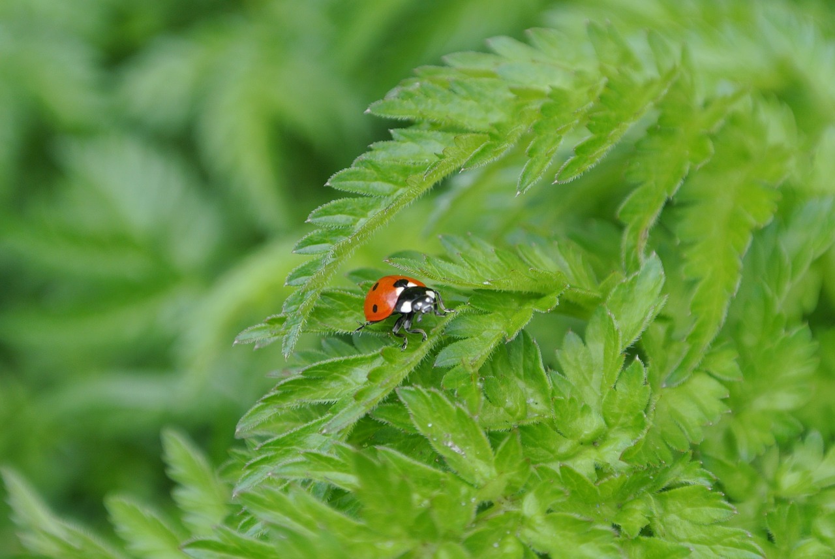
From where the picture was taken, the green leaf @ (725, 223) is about 10 cm away.
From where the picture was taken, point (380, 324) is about 10 cm away.
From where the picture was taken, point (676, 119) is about 11 cm away.
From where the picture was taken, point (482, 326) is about 9 cm away.
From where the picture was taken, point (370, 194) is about 10 cm away.
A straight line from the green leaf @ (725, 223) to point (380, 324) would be 4 cm long.
